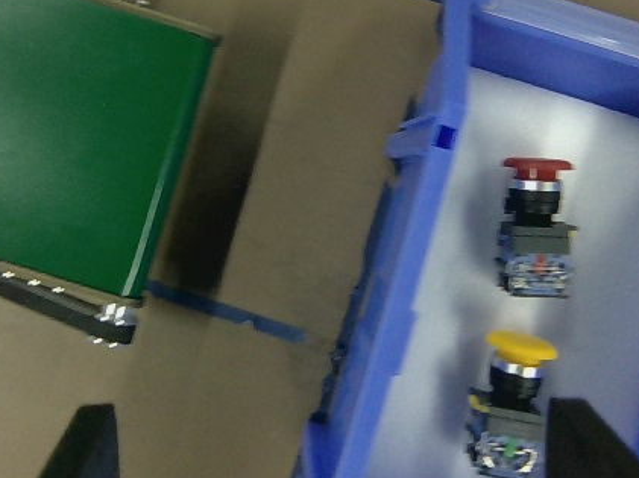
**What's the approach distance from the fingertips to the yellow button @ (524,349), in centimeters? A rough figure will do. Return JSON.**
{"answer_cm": 22}

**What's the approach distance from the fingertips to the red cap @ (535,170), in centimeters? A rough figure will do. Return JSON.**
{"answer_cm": 24}

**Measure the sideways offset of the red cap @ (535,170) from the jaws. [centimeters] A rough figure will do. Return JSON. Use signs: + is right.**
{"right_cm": 13}

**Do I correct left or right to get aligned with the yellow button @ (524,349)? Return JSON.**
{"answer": "right"}

